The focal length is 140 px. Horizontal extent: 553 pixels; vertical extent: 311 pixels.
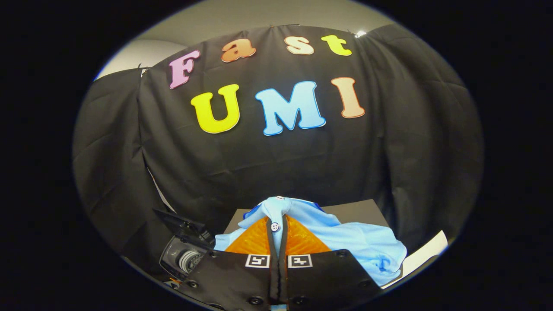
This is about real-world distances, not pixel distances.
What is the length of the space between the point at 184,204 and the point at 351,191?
3.844 ft

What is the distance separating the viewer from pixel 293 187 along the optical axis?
85.7 cm

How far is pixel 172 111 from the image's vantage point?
0.658 metres

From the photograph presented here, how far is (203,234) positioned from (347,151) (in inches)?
32.83

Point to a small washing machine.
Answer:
[185, 254]

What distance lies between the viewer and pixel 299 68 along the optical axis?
2.088 ft

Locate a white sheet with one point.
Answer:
(425,254)

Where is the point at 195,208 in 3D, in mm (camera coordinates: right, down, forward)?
(-611, 389, 826)

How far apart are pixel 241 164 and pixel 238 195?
0.784ft

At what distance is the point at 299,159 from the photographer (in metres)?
0.800

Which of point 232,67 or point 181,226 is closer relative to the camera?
point 181,226

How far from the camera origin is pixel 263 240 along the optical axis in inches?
3.49

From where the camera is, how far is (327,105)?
0.696 m

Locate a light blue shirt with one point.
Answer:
[345, 241]

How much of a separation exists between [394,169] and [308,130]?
2.063 feet

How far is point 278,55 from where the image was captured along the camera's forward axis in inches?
24.05

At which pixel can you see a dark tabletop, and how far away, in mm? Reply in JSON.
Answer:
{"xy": [359, 212], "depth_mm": 304}

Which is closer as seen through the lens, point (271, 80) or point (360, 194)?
point (271, 80)

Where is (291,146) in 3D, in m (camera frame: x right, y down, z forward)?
(0.060, -0.097, 0.781)

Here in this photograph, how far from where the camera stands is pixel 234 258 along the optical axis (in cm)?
6.0
